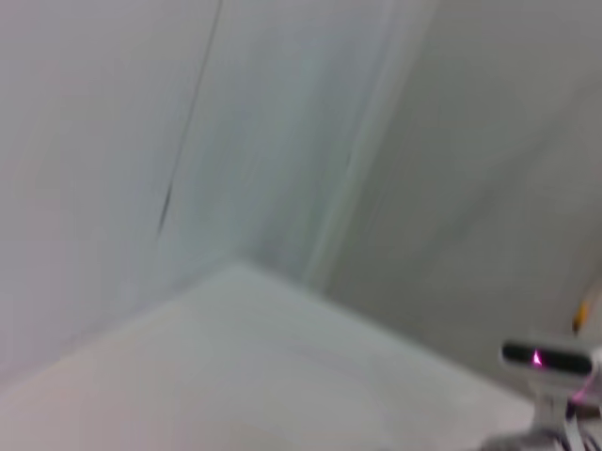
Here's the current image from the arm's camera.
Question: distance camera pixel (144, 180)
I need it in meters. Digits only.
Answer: 0.53

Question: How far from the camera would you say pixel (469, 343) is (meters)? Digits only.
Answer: 1.44

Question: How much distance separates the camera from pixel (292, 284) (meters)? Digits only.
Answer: 1.23

